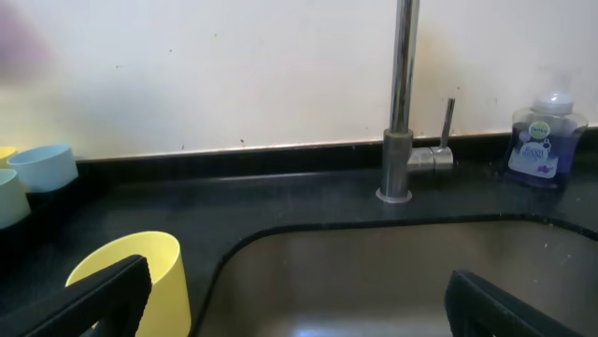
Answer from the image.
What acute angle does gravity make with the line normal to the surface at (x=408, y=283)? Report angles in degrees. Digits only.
81
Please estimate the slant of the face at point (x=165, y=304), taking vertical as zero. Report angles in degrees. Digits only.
9
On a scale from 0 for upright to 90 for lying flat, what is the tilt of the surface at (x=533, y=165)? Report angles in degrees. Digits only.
5
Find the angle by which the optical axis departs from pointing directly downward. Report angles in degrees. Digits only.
63
